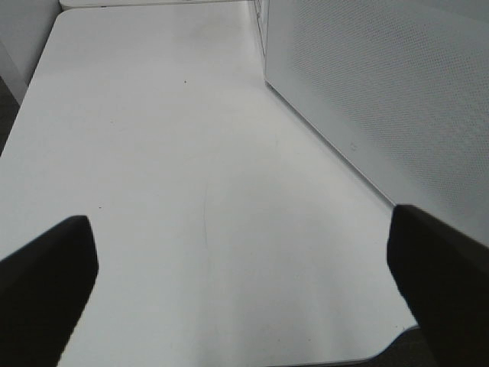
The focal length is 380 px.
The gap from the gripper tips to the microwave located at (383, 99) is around 28.4 centimetres.
